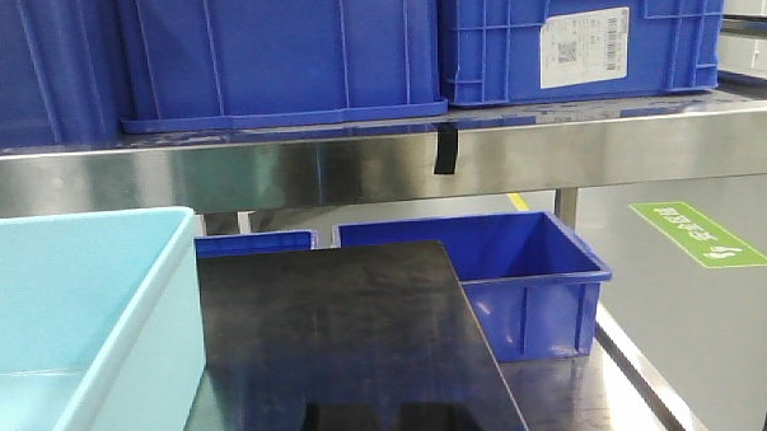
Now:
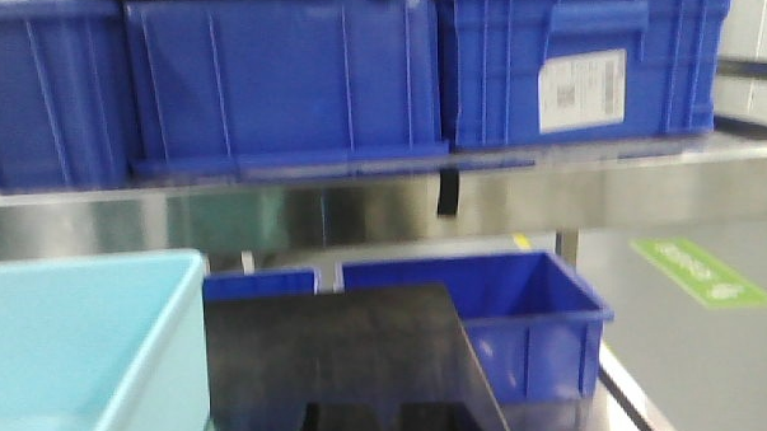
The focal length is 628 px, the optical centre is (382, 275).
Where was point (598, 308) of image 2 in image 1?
[596, 268]
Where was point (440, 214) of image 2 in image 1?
[438, 172]
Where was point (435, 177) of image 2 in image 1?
[433, 135]
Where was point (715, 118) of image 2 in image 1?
[719, 77]
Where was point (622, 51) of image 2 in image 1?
[625, 8]
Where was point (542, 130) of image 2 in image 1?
[543, 88]
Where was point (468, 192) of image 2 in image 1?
[467, 151]
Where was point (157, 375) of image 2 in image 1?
[152, 329]
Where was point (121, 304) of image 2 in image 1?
[115, 259]
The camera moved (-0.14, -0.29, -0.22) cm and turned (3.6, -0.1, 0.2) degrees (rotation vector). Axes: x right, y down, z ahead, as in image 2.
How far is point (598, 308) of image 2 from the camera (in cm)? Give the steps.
In image 1: (596, 268)
Lens distortion: small
Without the rotation = (596, 268) rotated by (-3.6, 0.1, -0.2) degrees = (598, 307)
Disparity in y = 307 - 308 = -1 px, too small to triangulate
Depth by eye ≈ 98.5 cm
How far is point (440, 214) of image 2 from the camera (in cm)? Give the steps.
In image 1: (438, 172)
Lens distortion: small
Without the rotation = (438, 172) rotated by (-3.6, 0.1, -0.2) degrees = (438, 212)
Disparity in x = 438 - 440 = -2 px, too small to triangulate
Depth by eye ≈ 53.2 cm
